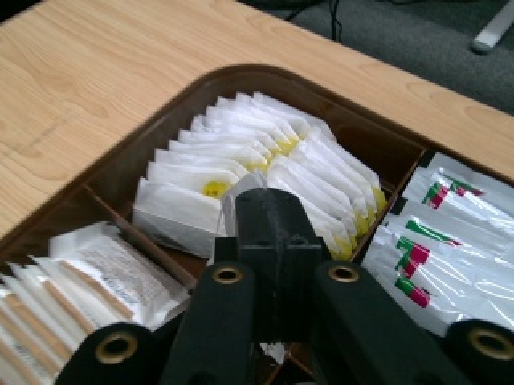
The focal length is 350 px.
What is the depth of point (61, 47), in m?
0.33
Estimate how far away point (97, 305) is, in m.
0.15
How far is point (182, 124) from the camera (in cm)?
21.4
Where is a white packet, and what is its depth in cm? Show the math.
Pixel: (126, 278)
Edges: (71, 233), (170, 310)
Apparent size = √((170 − 71)² + (310 − 233)²) = 125 px
Actual size ≈ 6.1 cm
Depth = focal length × actual size / apparent size = 350 × 6.1 / 125 = 17.1 cm
